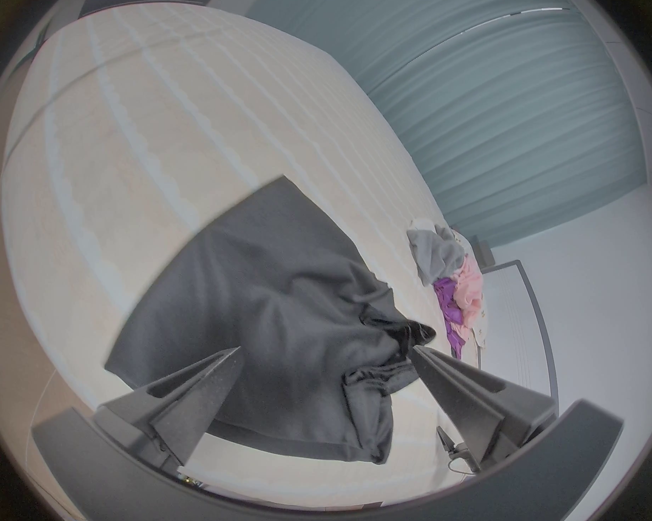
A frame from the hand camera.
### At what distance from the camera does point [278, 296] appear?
about 0.146 m

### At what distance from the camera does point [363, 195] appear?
about 0.333 m

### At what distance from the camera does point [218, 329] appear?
about 0.107 m

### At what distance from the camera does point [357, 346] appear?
about 0.187 m

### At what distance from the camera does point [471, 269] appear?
about 0.446 m

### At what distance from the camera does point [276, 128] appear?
about 0.224 m

